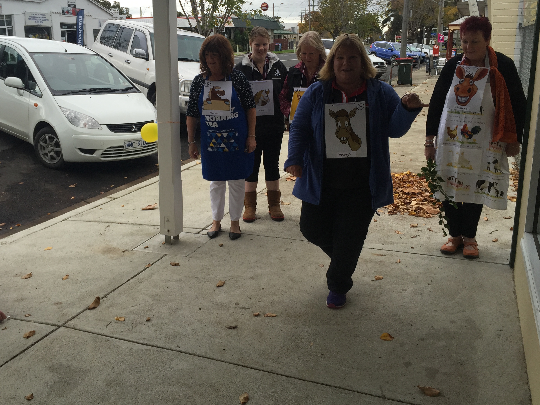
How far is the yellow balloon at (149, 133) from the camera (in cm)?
507.0
